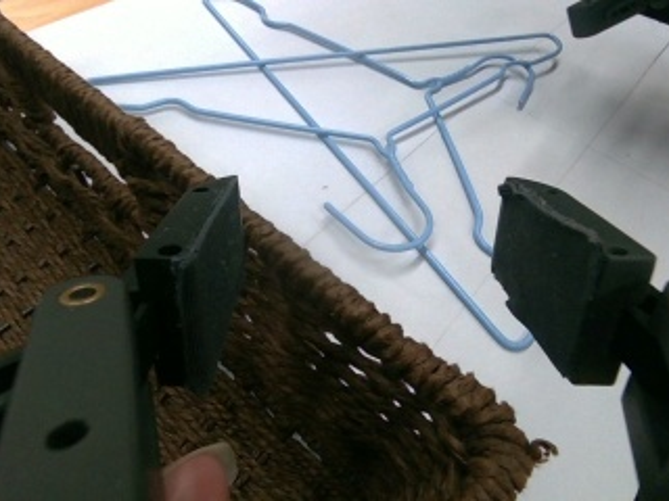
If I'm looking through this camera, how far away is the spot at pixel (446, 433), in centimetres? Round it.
10 centimetres from the camera.
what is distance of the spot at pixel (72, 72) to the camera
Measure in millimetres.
It's about 163 millimetres away.
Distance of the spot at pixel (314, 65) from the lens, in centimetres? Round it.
About 37 centimetres.
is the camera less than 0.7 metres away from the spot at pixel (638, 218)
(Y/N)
Y.
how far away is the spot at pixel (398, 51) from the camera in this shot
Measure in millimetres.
388 millimetres or so.
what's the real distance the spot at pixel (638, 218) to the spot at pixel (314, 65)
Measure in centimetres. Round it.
I'd say 26 centimetres.
